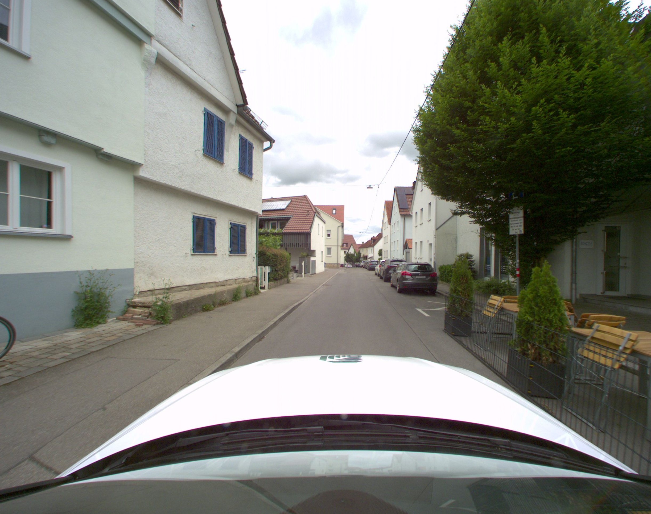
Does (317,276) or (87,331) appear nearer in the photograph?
(87,331)

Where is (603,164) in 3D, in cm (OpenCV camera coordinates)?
(560, -184, 496)

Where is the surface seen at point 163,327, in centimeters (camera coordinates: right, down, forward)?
(-318, 137, 522)

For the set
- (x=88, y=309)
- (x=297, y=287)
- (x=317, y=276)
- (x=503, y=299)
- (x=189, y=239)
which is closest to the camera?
(x=88, y=309)

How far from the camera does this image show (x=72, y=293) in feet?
15.9

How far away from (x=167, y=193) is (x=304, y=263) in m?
14.5

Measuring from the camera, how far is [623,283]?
7.45 metres

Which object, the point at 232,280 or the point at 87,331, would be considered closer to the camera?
the point at 87,331

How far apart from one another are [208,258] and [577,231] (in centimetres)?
1114

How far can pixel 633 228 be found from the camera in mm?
7358

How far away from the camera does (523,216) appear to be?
7937 mm

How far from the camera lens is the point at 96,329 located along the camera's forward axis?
4.93m

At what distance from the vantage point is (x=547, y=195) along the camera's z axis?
6.09 metres

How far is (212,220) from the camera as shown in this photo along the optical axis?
26.9 ft

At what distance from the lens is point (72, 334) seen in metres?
4.64

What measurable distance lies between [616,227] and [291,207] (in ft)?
78.2

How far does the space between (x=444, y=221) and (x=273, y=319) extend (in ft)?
42.9

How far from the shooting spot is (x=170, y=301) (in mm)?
5812

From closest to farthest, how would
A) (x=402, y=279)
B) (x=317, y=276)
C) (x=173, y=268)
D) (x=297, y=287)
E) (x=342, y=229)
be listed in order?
(x=173, y=268) < (x=402, y=279) < (x=297, y=287) < (x=317, y=276) < (x=342, y=229)

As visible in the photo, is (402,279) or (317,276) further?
(317,276)

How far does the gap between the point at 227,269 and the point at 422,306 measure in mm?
6627

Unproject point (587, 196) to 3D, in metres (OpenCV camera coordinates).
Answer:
(6.59, -1.51, 6.19)

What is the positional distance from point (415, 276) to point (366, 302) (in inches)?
137
